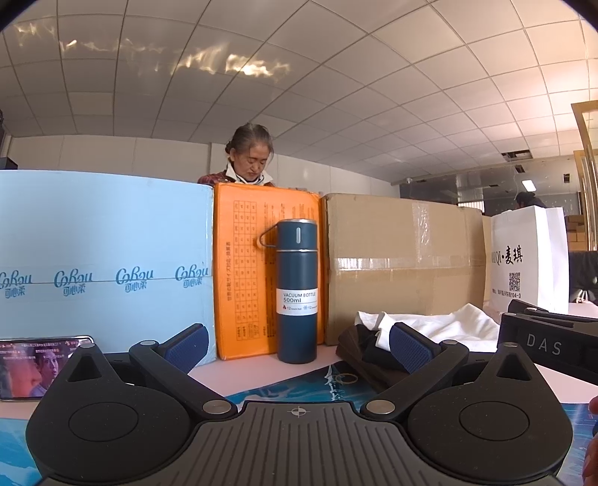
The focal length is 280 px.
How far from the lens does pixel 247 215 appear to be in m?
0.458

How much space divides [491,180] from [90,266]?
555.1 centimetres

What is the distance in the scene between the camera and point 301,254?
1.427 ft

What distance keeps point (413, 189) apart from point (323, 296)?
17.423 feet

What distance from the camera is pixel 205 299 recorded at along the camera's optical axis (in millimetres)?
411

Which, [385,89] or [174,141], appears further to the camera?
[174,141]

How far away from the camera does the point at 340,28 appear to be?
5.008 feet

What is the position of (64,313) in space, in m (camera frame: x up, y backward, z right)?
(-0.069, -0.253, -0.296)

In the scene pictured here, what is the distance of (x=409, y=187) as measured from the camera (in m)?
5.168

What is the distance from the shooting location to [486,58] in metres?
1.530

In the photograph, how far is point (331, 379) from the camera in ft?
1.184

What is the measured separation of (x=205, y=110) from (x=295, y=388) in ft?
10.031

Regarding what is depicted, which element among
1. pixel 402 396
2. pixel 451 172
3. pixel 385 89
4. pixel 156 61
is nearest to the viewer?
pixel 402 396

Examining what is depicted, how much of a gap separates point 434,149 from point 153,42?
3.821 metres

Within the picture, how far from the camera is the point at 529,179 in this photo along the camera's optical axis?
3642 mm

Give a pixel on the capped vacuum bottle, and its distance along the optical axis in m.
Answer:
(297, 291), 0.433 m

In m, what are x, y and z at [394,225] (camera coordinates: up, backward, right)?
(0.067, -0.537, 0.188)

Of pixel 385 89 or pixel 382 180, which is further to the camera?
pixel 382 180
